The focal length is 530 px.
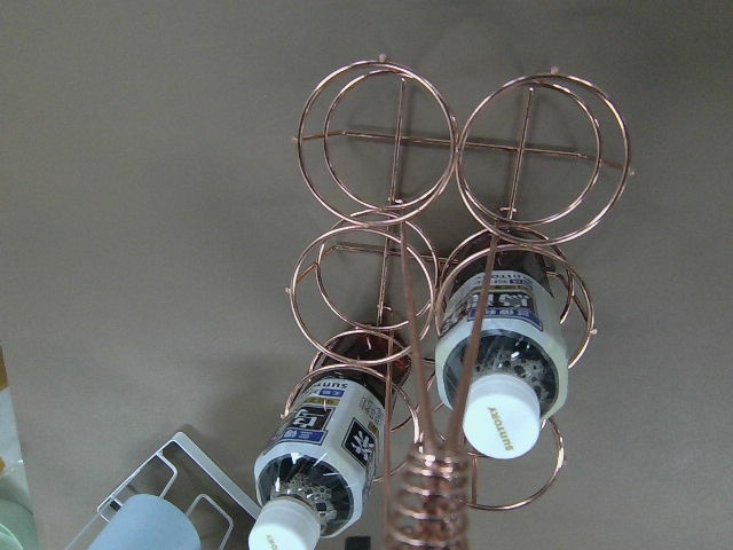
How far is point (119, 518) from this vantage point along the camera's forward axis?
1.358 ft

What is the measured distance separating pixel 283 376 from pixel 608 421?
0.268 meters

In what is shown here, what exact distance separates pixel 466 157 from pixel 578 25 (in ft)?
0.364

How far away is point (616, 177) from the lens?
375 millimetres

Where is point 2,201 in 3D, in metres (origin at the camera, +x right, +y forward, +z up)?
(-0.318, 0.464, 0.067)

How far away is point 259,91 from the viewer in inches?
15.79

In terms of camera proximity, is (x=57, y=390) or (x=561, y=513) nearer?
(x=561, y=513)

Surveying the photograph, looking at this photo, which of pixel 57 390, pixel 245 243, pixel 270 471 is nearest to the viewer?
pixel 270 471

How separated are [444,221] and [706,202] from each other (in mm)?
180

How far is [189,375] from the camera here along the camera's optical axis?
0.478m

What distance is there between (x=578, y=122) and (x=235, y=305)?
0.990 ft

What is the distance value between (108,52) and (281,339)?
0.265m

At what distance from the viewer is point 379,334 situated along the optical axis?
40.5 cm

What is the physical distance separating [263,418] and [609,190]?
1.113 feet

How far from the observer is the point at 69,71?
42.2 cm

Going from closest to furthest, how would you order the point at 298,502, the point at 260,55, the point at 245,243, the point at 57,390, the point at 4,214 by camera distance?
the point at 298,502
the point at 260,55
the point at 245,243
the point at 4,214
the point at 57,390

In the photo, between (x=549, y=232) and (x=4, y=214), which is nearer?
(x=549, y=232)

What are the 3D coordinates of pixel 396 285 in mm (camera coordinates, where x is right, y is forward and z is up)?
(24, 423, -6)

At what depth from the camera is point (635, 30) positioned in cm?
34.9

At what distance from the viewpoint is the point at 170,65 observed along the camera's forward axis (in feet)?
1.337

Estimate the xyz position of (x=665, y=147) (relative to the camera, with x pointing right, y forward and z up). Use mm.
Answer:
(205, 364, 90)

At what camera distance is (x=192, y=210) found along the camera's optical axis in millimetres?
436
